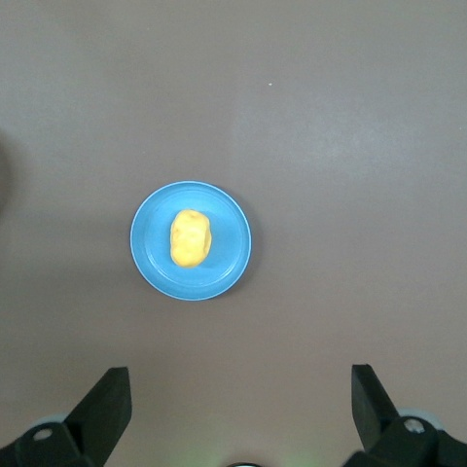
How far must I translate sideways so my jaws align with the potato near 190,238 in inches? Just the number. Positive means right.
-4.1
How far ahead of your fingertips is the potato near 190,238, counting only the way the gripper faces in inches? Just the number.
16.9
